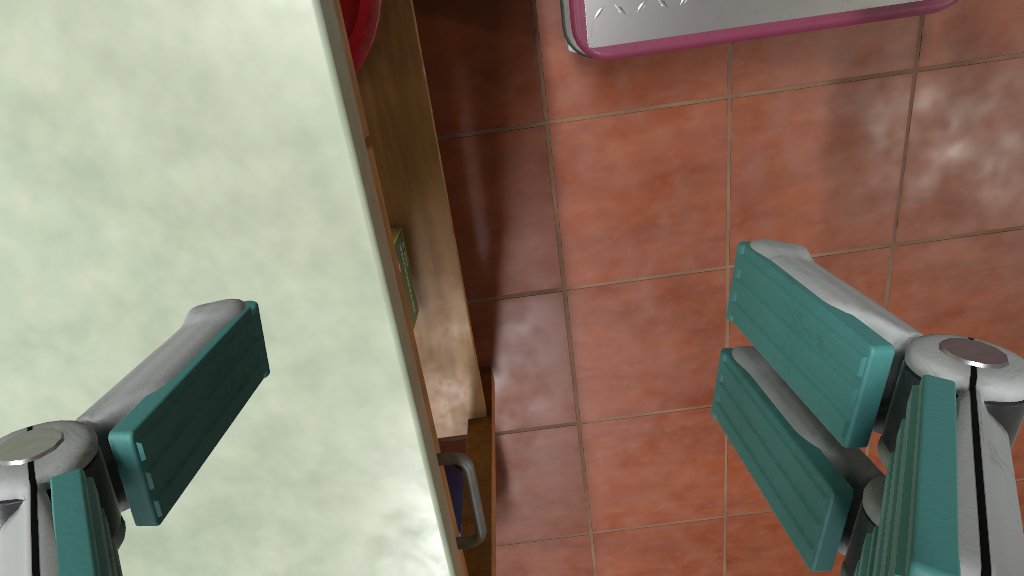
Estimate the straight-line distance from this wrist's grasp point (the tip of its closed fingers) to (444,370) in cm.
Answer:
94.9

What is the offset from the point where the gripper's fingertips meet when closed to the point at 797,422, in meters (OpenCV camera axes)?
(0.056, 0.012, -0.019)

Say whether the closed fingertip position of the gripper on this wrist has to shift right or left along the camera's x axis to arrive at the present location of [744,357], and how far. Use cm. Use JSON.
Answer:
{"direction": "right", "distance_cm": 5.5}

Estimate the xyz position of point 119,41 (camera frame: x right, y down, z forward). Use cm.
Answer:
(-17.9, -11.3, 27.4)

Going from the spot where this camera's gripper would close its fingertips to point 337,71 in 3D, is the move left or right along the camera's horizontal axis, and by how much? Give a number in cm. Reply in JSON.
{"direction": "left", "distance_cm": 8.0}

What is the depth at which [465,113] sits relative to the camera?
1.064 metres

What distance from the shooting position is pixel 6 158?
29.3 cm

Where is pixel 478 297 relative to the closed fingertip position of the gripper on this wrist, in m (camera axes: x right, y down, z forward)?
(-0.064, 0.006, 1.076)

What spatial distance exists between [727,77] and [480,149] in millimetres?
453

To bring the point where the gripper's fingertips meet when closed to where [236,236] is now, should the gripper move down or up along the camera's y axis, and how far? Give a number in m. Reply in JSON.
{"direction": "up", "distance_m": 0.040}

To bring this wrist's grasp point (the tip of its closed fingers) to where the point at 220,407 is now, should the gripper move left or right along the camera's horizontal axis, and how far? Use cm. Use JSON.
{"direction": "left", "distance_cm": 5.2}

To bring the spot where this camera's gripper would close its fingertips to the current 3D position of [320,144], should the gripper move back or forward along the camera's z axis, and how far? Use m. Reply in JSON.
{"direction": "forward", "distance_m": 0.165}

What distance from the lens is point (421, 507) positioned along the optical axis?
38.7 cm

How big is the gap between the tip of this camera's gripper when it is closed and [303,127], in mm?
210

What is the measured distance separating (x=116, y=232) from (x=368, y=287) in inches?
5.13

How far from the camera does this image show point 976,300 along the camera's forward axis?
1.243m

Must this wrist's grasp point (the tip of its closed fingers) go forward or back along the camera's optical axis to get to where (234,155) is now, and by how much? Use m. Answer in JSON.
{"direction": "forward", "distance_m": 0.166}

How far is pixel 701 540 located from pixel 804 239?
0.789 m

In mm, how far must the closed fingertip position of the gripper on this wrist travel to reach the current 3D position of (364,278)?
209

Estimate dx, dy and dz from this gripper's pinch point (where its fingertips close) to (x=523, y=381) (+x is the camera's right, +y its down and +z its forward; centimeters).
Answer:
(2.8, 18.7, 115.6)
